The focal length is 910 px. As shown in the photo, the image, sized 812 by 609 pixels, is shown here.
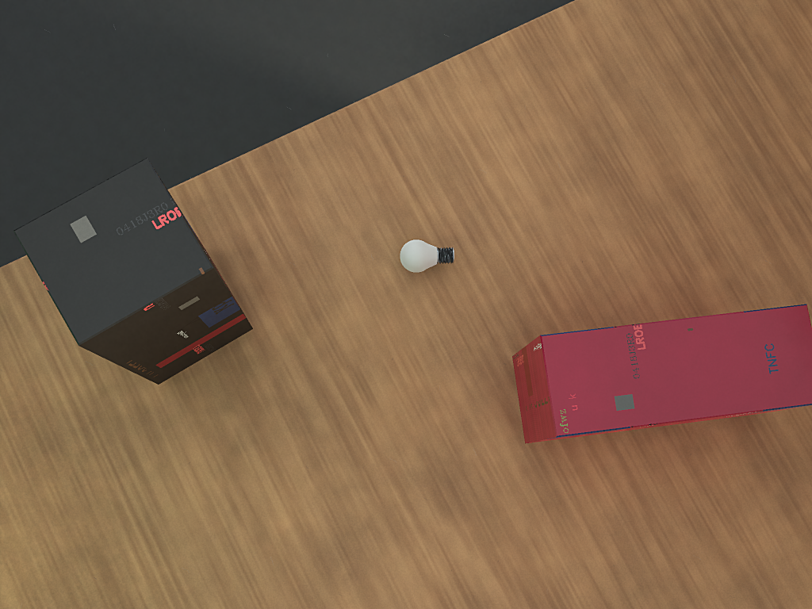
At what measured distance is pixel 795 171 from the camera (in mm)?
674

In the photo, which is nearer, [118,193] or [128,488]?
[118,193]

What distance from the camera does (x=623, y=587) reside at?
61.0 cm

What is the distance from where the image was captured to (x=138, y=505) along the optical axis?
23.69 inches

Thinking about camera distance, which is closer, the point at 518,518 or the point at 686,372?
the point at 686,372

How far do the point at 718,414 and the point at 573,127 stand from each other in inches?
9.56

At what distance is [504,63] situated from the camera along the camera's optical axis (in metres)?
0.676

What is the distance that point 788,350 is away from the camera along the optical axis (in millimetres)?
548

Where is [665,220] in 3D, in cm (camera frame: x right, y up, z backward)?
(18.8, 6.0, -66.0)

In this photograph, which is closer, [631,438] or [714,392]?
[714,392]

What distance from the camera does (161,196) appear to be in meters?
0.451

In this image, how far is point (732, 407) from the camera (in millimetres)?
539

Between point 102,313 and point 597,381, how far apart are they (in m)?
0.280

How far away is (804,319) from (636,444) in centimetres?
14.3

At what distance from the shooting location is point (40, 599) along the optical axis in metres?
0.587

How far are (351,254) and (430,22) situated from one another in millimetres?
983

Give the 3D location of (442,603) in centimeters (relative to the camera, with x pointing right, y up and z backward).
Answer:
(2.4, -19.7, -60.1)
